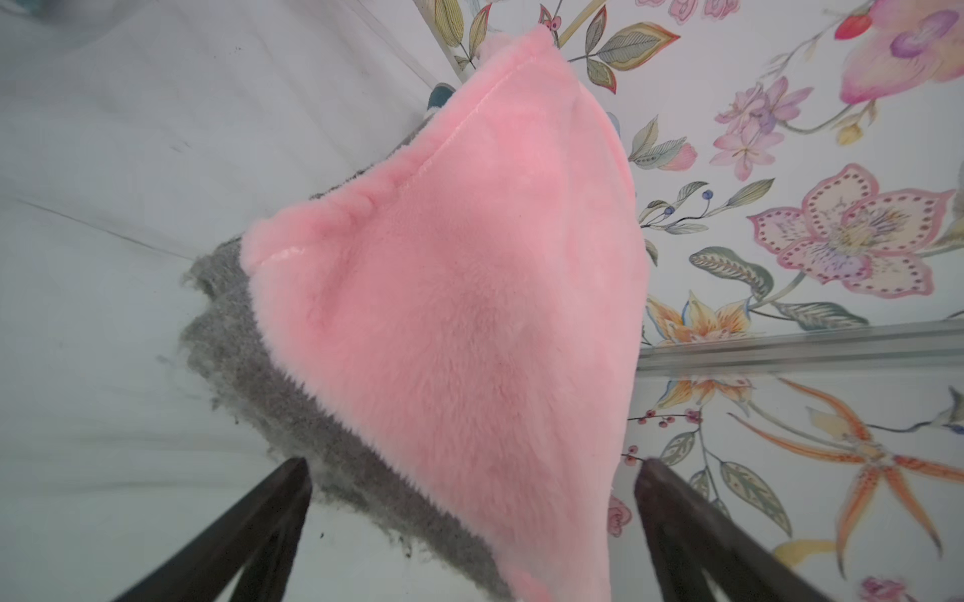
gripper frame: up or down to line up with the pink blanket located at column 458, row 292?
Up
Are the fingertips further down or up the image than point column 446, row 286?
Down
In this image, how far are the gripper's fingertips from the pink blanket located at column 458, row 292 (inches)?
Approximately 2.8 inches
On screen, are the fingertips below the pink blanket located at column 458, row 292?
Yes
